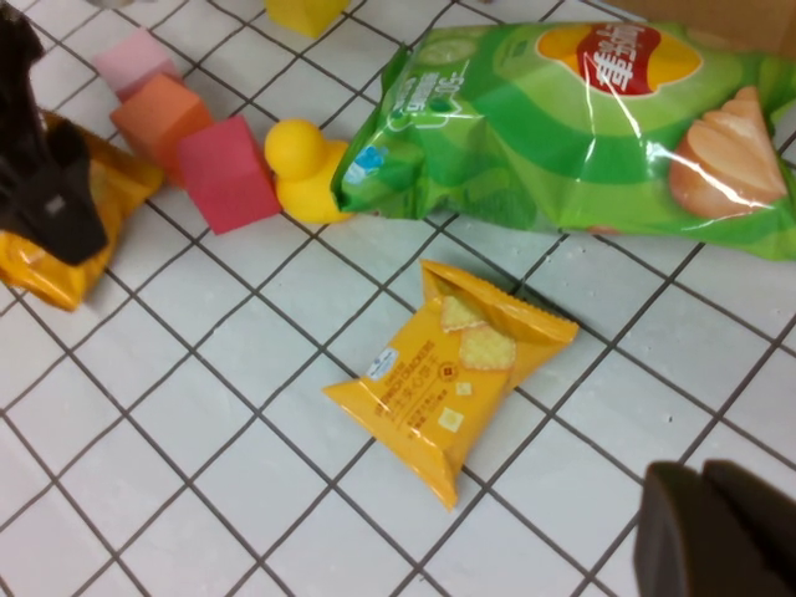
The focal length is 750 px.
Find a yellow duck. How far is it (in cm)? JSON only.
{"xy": [302, 158], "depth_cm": 34.5}
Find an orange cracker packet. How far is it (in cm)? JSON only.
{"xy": [432, 391], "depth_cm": 28.3}
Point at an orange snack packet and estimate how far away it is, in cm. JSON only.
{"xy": [122, 183], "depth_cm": 36.6}
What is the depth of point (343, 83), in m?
0.404
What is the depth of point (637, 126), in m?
0.269
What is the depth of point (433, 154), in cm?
29.1
